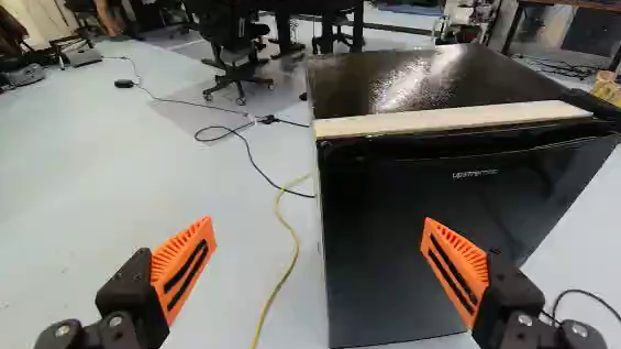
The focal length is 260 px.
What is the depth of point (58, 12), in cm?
424.3
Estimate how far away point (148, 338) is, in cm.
11.3
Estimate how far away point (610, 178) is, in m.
1.405
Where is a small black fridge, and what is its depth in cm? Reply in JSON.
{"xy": [455, 135], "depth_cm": 36.9}
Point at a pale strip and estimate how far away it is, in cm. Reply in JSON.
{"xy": [551, 109], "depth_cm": 40.2}
